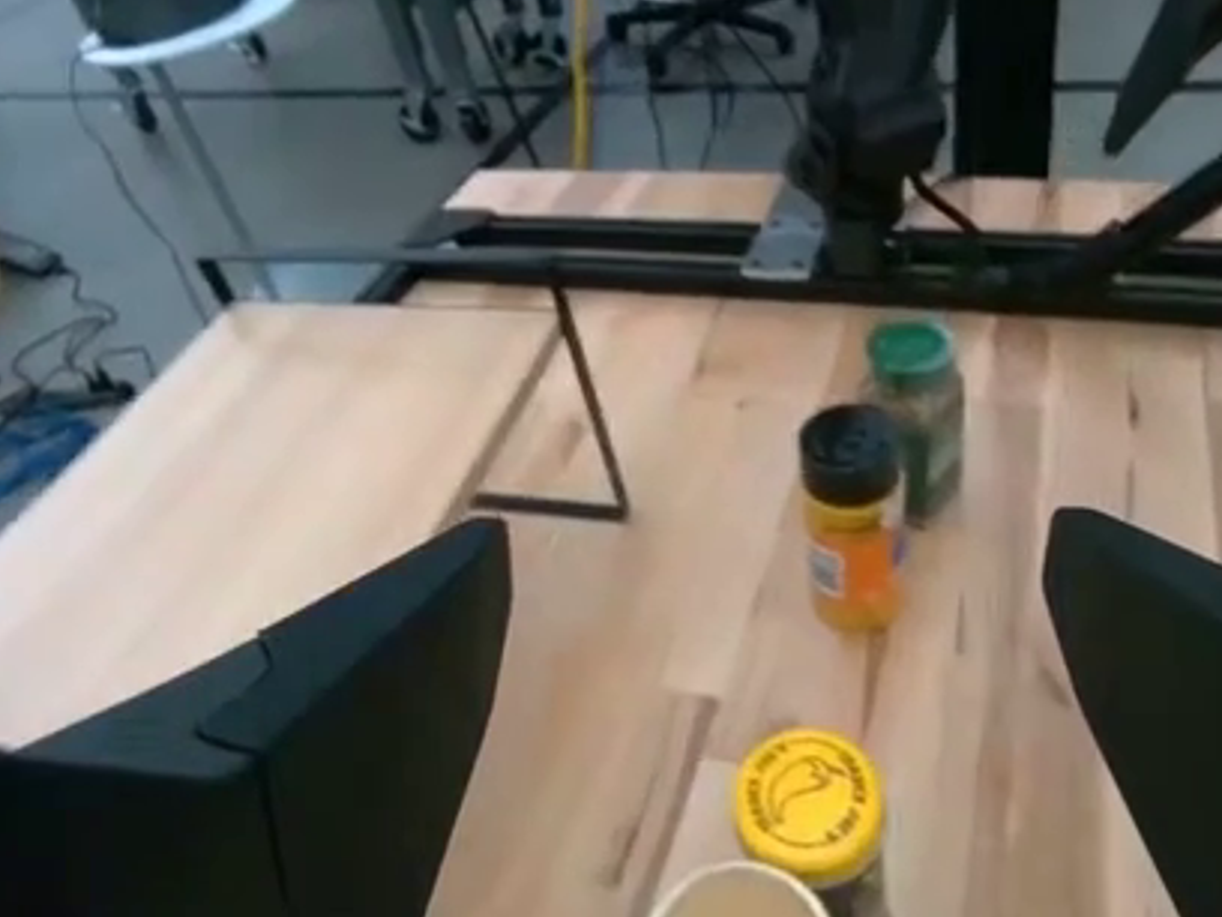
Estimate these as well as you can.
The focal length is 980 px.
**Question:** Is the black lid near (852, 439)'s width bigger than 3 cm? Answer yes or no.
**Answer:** Yes

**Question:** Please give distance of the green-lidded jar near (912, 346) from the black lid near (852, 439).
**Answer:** ~7.6 cm

